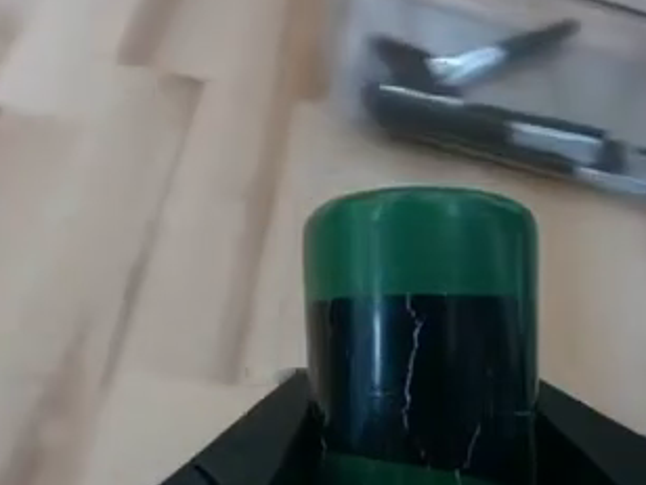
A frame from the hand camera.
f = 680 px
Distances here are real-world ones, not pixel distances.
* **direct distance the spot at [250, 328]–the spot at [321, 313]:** 0.170 m
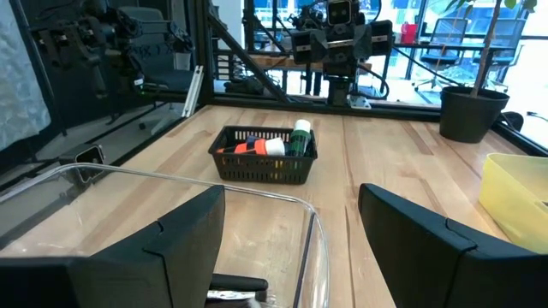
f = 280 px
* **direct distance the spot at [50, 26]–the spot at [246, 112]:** 0.479 m
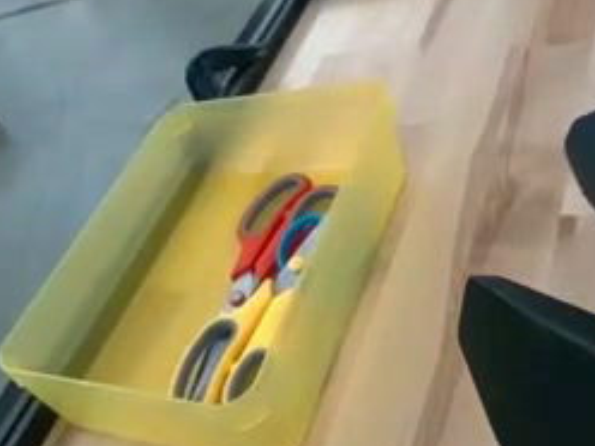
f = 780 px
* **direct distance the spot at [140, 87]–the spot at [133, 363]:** 2.519 m
